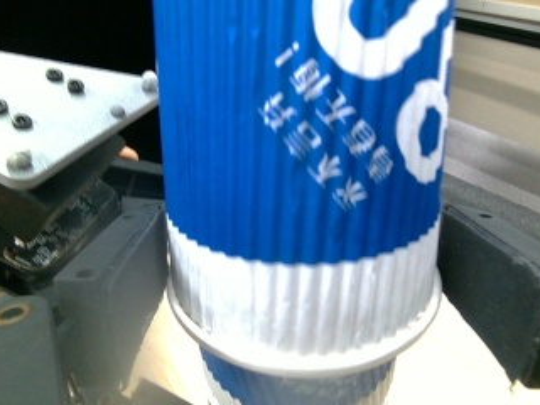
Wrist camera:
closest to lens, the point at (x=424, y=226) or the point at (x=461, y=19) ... the point at (x=424, y=226)
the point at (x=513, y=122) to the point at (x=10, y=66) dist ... 166 cm
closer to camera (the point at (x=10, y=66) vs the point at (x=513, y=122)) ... the point at (x=10, y=66)
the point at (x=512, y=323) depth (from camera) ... 7 cm
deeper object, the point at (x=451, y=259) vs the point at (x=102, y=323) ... the point at (x=451, y=259)
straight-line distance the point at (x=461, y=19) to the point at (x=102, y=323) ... 136 cm
